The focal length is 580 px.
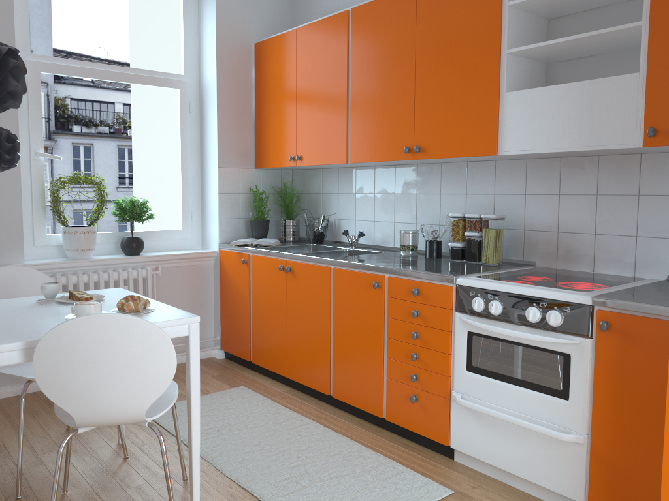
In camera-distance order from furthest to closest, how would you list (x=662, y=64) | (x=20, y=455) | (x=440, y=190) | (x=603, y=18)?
(x=440, y=190)
(x=603, y=18)
(x=20, y=455)
(x=662, y=64)

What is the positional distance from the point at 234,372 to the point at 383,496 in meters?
1.83

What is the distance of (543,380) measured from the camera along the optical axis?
7.46 feet

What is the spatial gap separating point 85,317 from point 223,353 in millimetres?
2643

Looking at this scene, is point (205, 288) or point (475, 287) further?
point (205, 288)

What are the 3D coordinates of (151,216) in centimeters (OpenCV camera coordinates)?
(-114, -19, 398)

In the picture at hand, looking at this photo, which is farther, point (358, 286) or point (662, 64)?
point (358, 286)

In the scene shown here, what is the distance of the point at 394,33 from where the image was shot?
320 centimetres

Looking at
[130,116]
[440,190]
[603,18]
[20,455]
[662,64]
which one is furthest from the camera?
[130,116]

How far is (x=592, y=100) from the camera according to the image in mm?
2383

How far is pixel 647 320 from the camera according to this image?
6.43 feet

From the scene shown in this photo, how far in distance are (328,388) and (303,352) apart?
0.29m

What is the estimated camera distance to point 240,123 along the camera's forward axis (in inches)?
168

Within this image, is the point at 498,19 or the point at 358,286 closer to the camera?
the point at 498,19

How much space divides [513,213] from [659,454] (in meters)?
1.44

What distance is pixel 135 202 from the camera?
387 cm

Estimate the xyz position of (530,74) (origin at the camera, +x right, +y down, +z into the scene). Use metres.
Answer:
(1.04, -0.82, 2.82)

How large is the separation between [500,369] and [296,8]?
10.7 ft

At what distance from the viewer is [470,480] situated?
2.49m

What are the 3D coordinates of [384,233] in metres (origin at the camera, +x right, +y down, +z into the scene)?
(0.45, -0.07, 3.85)

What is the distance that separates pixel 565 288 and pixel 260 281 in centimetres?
206

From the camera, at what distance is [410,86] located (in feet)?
10.3

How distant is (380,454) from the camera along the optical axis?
2726 mm
